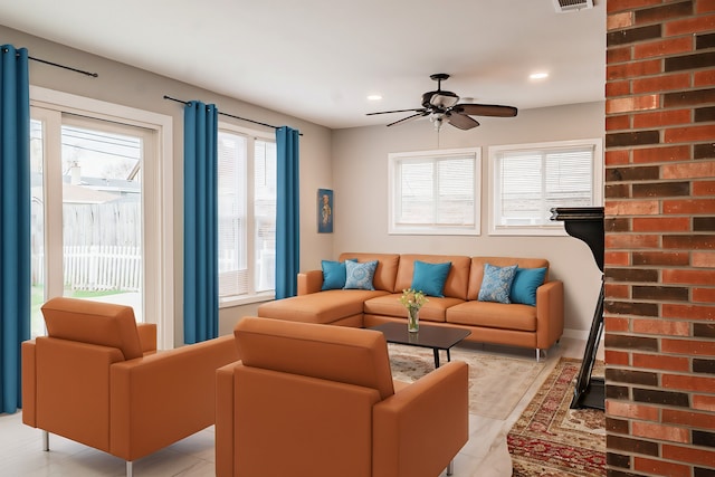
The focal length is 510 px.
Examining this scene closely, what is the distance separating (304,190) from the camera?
6762 mm

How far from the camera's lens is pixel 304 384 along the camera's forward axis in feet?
6.55

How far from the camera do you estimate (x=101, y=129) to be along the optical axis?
14.3 ft

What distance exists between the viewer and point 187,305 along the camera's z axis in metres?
4.98

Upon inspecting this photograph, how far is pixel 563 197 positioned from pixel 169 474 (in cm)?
492

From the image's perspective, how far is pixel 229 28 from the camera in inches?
142

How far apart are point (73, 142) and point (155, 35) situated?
3.87 ft

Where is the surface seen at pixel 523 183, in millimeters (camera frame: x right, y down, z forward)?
(1963, -648, 6020)

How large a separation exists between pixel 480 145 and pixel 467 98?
884mm

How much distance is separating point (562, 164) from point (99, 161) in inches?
188

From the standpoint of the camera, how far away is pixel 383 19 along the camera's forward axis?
343 centimetres

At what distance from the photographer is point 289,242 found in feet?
20.6

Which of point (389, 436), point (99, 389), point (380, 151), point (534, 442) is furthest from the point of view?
point (380, 151)

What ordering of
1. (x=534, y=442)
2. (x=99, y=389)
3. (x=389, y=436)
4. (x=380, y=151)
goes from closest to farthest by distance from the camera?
(x=389, y=436), (x=99, y=389), (x=534, y=442), (x=380, y=151)

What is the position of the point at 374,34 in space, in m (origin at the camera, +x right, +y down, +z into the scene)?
(0.13, -1.48, 3.69)

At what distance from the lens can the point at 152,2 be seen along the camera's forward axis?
320cm

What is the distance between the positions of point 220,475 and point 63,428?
97 cm

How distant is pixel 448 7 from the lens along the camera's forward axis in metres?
3.23

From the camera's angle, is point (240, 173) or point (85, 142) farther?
point (240, 173)

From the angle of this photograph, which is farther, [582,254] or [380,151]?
[380,151]

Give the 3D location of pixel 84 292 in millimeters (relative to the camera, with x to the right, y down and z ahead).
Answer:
(-2309, 453, 4301)

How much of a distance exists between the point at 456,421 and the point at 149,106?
3.87 meters

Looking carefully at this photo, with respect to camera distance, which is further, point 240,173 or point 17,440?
point 240,173
